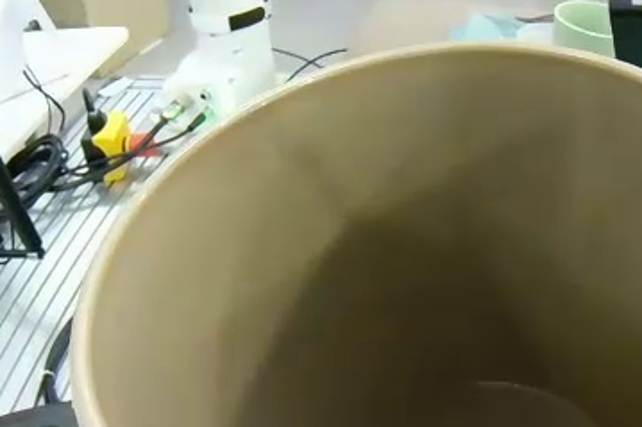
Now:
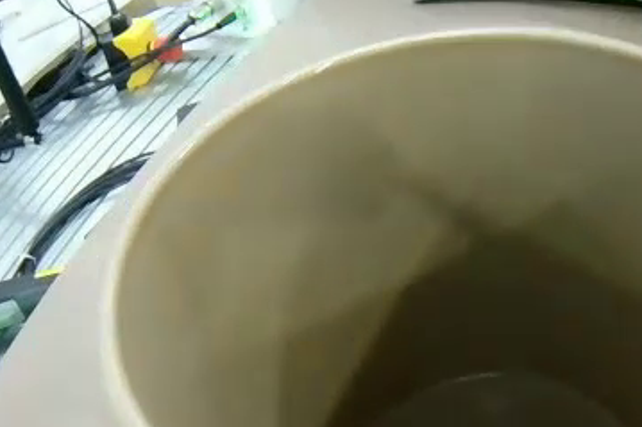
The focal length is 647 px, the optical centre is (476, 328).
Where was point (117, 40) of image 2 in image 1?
[95, 138]
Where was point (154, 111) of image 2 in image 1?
hidden
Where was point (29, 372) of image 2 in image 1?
out of view
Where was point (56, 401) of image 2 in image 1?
out of view
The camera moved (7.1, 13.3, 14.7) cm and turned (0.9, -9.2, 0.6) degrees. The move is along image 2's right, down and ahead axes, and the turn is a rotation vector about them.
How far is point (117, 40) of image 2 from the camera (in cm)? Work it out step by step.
Same point in image 1: (95, 138)
Lens distortion: too large to triangulate
Estimated depth ~ 71.0 cm
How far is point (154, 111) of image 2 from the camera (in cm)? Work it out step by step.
Same point in image 1: hidden, so can't triangulate
Estimated depth ~ 70.8 cm
